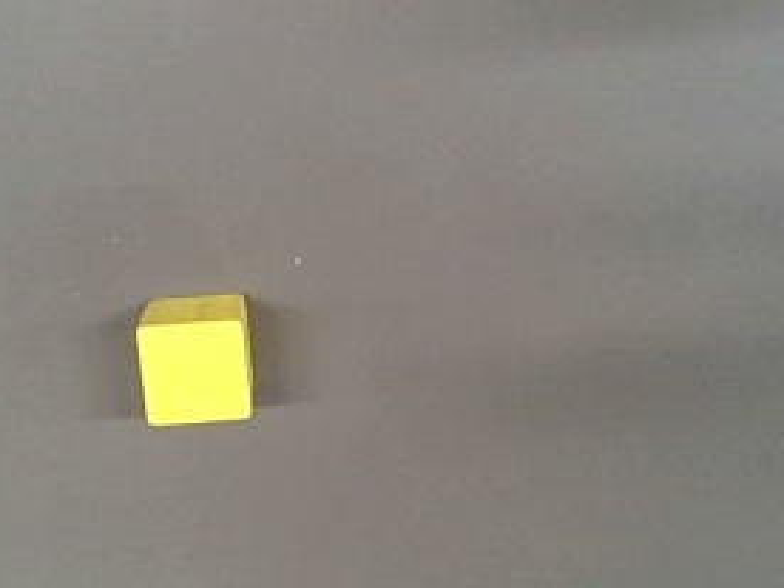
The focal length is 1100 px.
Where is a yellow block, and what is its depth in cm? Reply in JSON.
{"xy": [191, 336], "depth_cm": 50.5}
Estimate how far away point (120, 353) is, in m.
0.560
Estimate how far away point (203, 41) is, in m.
0.529
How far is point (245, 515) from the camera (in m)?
0.580
